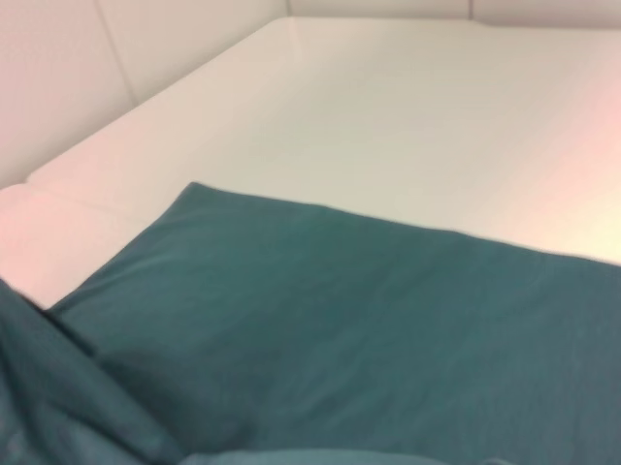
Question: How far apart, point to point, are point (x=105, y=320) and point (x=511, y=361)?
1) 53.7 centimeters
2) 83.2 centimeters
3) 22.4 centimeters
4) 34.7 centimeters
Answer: 4)

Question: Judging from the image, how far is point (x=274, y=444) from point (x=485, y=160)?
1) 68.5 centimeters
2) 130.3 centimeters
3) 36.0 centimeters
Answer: 3)

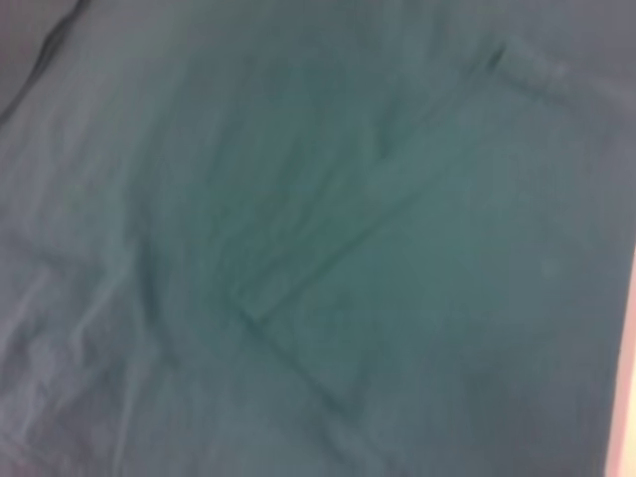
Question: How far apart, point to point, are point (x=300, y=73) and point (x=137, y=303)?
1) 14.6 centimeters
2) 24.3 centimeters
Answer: 1)

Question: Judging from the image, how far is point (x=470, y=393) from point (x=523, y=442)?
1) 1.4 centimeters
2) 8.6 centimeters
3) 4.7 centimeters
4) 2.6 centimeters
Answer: 4)

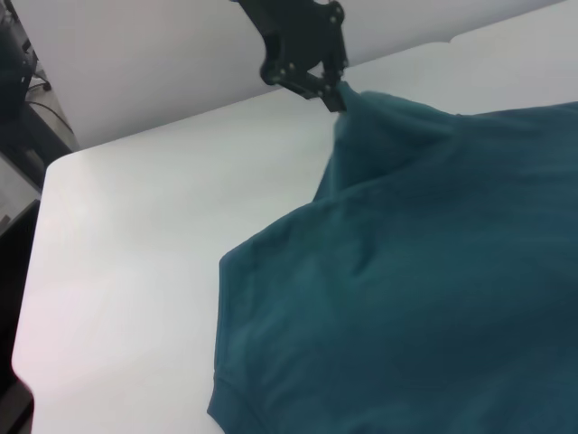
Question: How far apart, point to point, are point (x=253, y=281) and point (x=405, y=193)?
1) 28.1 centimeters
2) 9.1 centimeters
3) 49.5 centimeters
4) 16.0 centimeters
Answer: 4)

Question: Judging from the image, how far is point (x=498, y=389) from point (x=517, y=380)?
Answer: 1.3 centimeters

